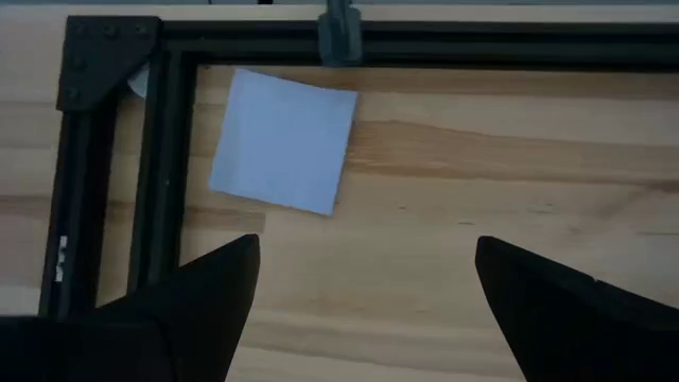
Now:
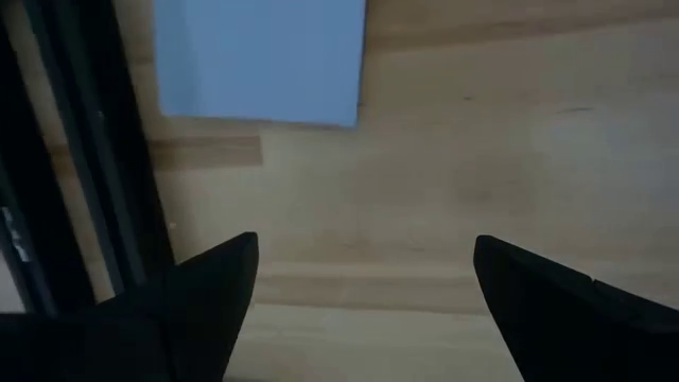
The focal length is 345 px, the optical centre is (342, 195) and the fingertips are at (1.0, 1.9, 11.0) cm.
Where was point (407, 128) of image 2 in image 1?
[365, 222]
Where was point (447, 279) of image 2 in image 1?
[389, 337]
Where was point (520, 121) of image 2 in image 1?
[436, 226]
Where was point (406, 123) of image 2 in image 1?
[365, 218]
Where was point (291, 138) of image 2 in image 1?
[287, 218]
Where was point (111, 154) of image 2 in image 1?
[164, 210]
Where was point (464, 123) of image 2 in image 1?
[401, 223]
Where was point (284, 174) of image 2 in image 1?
[277, 241]
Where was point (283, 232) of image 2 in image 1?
[268, 285]
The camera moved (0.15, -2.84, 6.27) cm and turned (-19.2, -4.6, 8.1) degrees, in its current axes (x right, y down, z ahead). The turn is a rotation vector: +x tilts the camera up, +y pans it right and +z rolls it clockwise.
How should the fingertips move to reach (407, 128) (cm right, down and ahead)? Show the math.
In image 1: (365, 222)
Lens distortion: small
Corrected for the turn = (365, 222) rotated by (19.2, 4.6, -8.1) degrees = (390, 99)
Disparity in y = 99 − 128 = -29 px
Pixels from centre = 99 − 195 = -96 px
Depth = (focal length × move down − pixels from centre × move ahead) / disparity = (345 × (-2.84) − (-96) × 6.27) / (-29) = (-979.8 − (-601.92)) / (-29) = -377.88 / (-29) = 13.0 cm
Right of the camera = (x − centre x) × depth / focal length = (407 − 342) × 13.0 / 345 = 2.4 cm
Down from the camera = (y − centre y) × depth / focal length = (128 − 195) × 13.0 / 345 = -2.5 cm
From the fingertips = (right, down, depth) − fingertips = (2.4, -2.5, 13.0) − (1.0, 1.9, 11.0) = (1.4, -4.4, 2.0) cm
Between the fingers? no
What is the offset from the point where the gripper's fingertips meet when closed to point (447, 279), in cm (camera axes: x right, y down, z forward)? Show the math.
In image 1: (389, 337)
Lens distortion: small
Corrected for the turn = (389, 337) rotated by (19.2, 4.6, -8.1) degrees = (424, 206)
Disparity in y = 206 − 279 = -73 px
Pixels from centre = 206 − 195 = 11 px
Depth = (focal length × move down − pixels from centre × move ahead) / disparity = (345 × (-2.84) − 11 × 6.27) / (-73) = (-979.8 − 68.97) / (-73) = -1048.77 / (-73) = 14.4 cm
Right of the camera = (x − centre x) × depth / focal length = (447 − 342) × 14.4 / 345 = 4.4 cm
Down from the camera = (y − centre y) × depth / focal length = (279 − 195) × 14.4 / 345 = 3.5 cm
From the fingertips = (right, down, depth) − fingertips = (4.4, 3.5, 14.4) − (1.0, 1.9, 11.0) = (3.4, 1.6, 3.4) cm
Between the fingers? no
